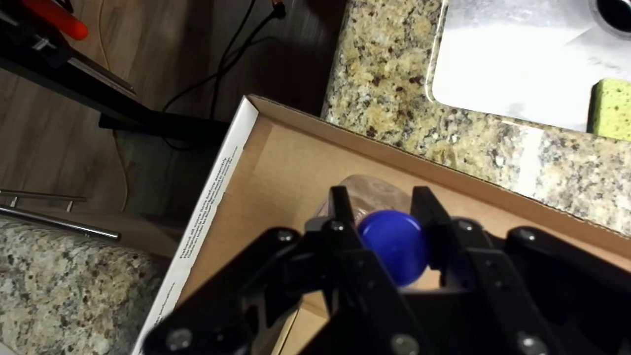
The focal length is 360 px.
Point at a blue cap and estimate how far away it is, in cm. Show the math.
Location: (388, 228)
Endpoints: (373, 212), (422, 271)
Size in pixels = sqrt((422 - 373)^2 + (271 - 212)^2) = 77 px
Real size ≈ 2.9 cm
Distance from the camera = focal length * real size / size in pixels = 360 * 2.9 / 77 = 13.6 cm
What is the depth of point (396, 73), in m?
0.337
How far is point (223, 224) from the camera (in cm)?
32.4
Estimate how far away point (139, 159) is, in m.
1.222
